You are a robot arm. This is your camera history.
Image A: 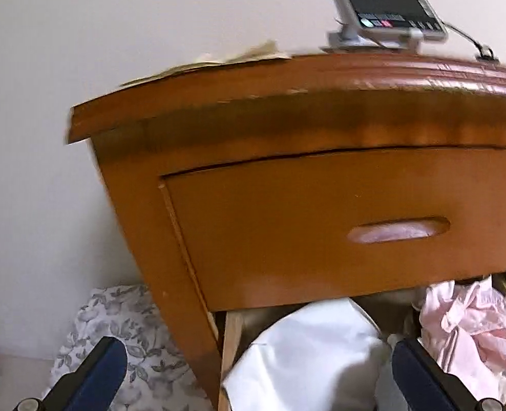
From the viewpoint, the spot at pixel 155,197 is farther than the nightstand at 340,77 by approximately 6.9 cm.
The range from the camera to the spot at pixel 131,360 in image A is 55.9 cm.
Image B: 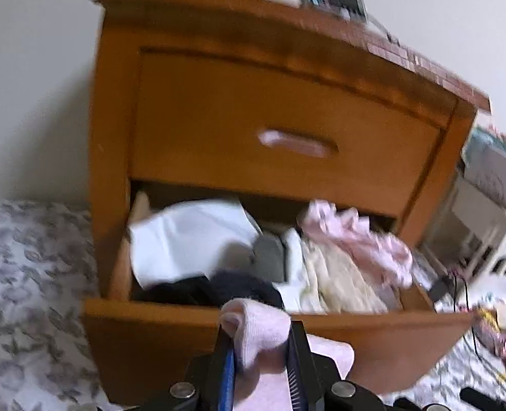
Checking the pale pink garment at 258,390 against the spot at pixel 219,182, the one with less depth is the pale pink garment at 258,390.
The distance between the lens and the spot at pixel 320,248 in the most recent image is 35.8 cm.
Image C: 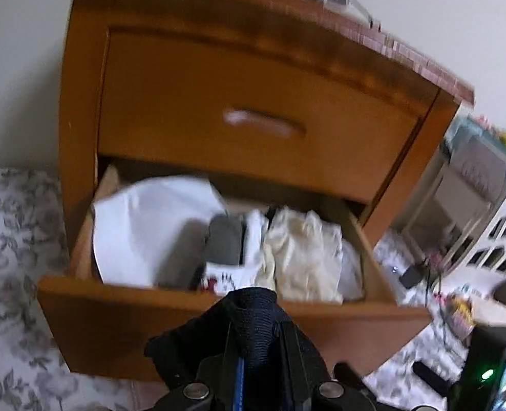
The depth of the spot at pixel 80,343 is 23.2 cm.
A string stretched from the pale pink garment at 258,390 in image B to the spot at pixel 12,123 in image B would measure 85.6 cm.
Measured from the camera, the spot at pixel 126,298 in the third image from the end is 72.7 cm away.
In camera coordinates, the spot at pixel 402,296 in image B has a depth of 37.9 cm.
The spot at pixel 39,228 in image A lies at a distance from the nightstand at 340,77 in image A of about 86.4 cm.
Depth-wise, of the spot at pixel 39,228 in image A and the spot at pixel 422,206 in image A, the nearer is the spot at pixel 422,206 in image A.
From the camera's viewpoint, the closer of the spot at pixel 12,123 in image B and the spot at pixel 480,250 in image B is the spot at pixel 12,123 in image B.
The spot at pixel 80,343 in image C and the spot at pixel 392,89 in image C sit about 43.5 cm from each other.
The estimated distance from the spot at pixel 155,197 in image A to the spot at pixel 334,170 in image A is 13.4 cm.
